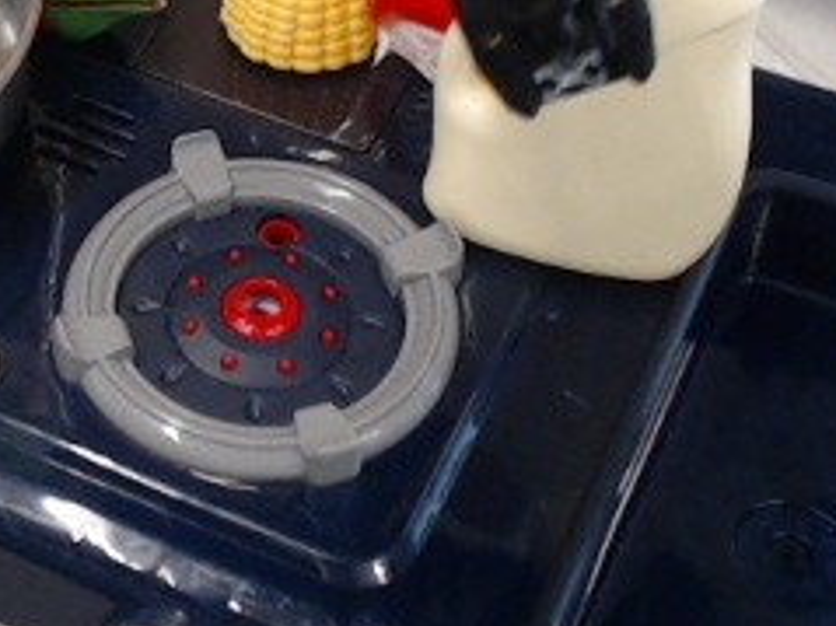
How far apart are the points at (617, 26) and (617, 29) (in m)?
0.001
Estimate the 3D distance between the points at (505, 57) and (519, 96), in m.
0.018
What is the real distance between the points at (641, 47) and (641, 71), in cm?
1.3
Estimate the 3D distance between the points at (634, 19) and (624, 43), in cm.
2.4
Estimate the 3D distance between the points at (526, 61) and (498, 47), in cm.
0.8
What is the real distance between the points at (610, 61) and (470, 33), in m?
0.042
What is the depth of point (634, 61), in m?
0.352
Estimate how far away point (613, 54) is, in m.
0.361
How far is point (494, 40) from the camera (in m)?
0.334
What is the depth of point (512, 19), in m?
0.329
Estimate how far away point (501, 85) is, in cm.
35.0
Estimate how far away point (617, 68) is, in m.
0.365
